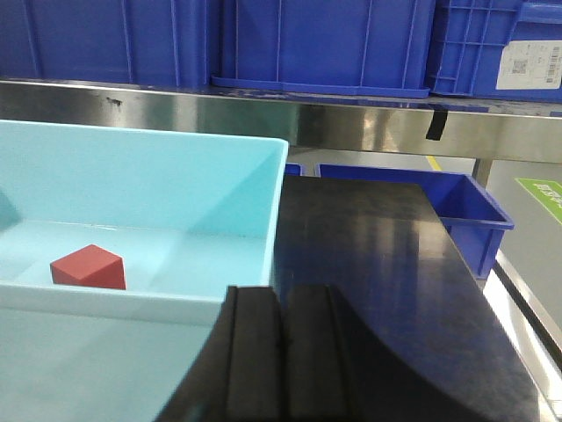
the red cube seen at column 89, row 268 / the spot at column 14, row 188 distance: 7.1 inches
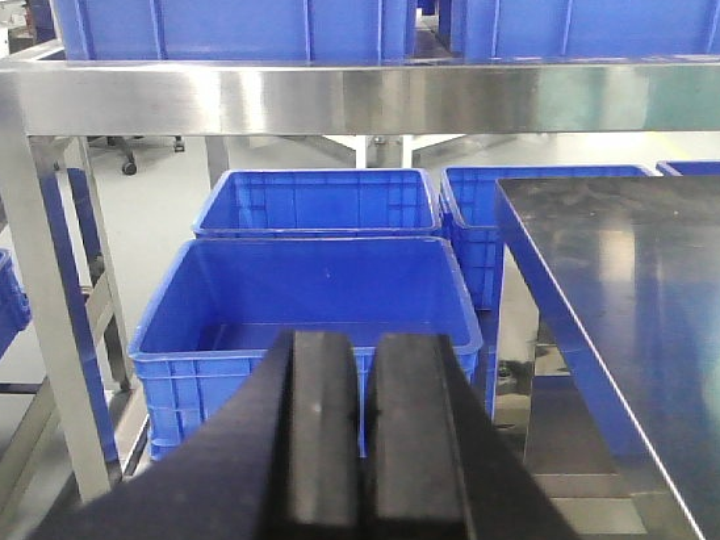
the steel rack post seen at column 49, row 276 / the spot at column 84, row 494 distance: 11.0 inches
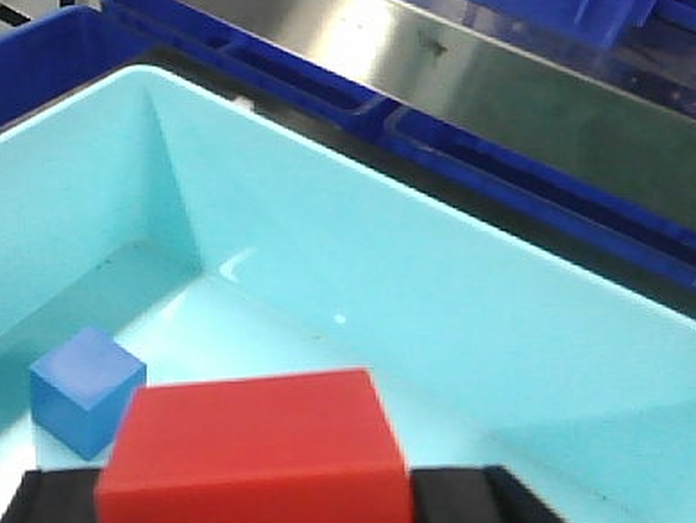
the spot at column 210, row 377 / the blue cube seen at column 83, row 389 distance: 3.0 inches
